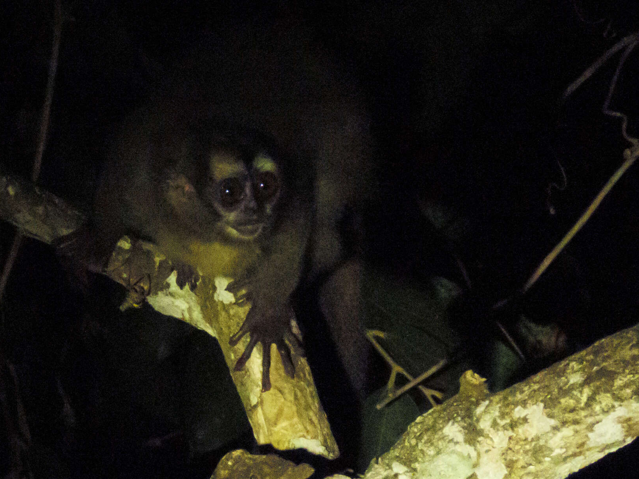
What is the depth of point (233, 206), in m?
1.26
